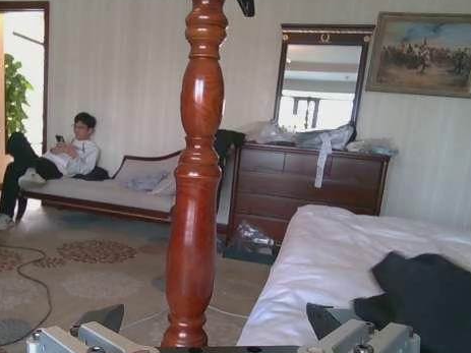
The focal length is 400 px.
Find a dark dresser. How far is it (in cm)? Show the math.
Pixel: (273, 176)
Endpoints: (233, 190), (380, 204)
Size in pixels = √((380 - 233)² + (204 - 190)²) = 148 px
True size ≈ 113.6 cm
Depth = focal length · true size / size in pixels = 400 · 113.6 / 148 = 307.0 cm
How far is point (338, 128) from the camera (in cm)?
309.7
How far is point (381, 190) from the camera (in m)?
3.020
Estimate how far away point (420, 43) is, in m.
3.185
